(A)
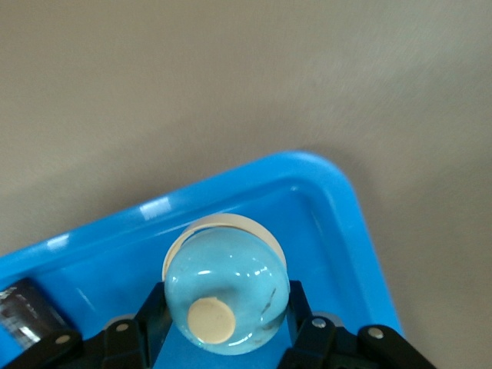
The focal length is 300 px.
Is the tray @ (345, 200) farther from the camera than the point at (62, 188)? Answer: No
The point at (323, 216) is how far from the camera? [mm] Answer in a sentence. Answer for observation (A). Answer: The range from the camera to the point at (323, 216) is 179 millimetres.
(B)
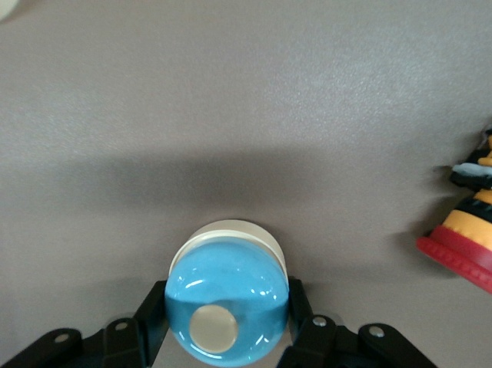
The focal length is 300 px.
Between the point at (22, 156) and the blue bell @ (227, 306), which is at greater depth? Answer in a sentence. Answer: Of the point at (22, 156) and the blue bell @ (227, 306), the one farther from the camera is the point at (22, 156).
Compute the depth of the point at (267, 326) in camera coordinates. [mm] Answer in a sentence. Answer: Relative to the camera, the point at (267, 326) sits at a depth of 126 millimetres.
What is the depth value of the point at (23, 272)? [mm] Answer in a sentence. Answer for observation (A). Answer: Relative to the camera, the point at (23, 272) sits at a depth of 204 millimetres.
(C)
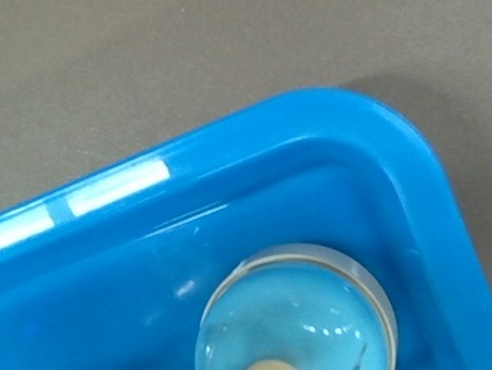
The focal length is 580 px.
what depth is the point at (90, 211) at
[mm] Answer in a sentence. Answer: In this image, the depth of the point at (90, 211) is roughly 175 millimetres.
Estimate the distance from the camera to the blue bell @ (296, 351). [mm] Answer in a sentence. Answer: The camera depth at the blue bell @ (296, 351) is 150 millimetres.
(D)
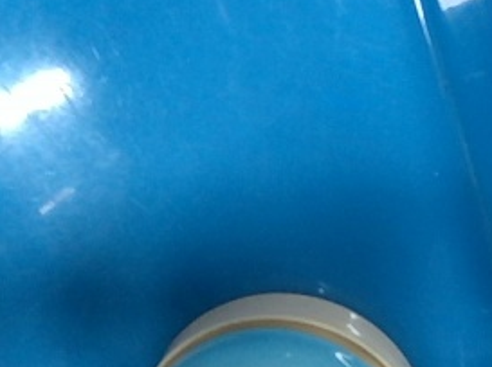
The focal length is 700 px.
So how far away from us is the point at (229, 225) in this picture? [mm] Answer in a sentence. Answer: The depth of the point at (229, 225) is 153 millimetres.
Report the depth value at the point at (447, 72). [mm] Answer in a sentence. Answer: The depth of the point at (447, 72) is 135 millimetres.
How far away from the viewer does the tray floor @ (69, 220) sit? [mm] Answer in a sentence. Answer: Looking through the camera, the tray floor @ (69, 220) is about 160 millimetres away.
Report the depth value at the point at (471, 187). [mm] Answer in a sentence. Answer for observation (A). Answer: The picture puts the point at (471, 187) at a depth of 184 millimetres.
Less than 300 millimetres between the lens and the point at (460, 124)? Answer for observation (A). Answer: Yes
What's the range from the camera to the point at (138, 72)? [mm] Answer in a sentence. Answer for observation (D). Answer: The distance between the lens and the point at (138, 72) is 151 millimetres.
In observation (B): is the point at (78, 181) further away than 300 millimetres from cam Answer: No
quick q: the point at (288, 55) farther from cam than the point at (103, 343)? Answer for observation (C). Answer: No
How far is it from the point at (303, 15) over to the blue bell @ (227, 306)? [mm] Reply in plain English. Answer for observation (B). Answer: Straight-line distance, the point at (303, 15) to the blue bell @ (227, 306): 132 millimetres.
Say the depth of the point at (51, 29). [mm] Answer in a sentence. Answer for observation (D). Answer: From the lens, the point at (51, 29) is about 153 millimetres away.
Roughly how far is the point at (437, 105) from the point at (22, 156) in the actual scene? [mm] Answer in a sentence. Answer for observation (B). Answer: The point at (437, 105) and the point at (22, 156) are 212 millimetres apart.
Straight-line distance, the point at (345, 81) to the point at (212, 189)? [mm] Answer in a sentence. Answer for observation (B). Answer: The estimated distance from the point at (212, 189) to the point at (345, 81) is 82 millimetres.
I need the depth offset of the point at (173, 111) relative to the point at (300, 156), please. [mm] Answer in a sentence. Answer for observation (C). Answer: Relative to the camera, the point at (173, 111) is deeper than the point at (300, 156) by 36 millimetres.
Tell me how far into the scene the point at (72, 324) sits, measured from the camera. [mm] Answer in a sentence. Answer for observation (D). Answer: Seen from the camera, the point at (72, 324) lies at a depth of 164 millimetres.
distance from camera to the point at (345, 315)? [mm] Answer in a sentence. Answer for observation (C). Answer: Measured from the camera, the point at (345, 315) is 153 millimetres away.
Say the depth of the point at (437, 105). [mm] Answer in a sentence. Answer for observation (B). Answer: The camera sees the point at (437, 105) at a depth of 134 millimetres.
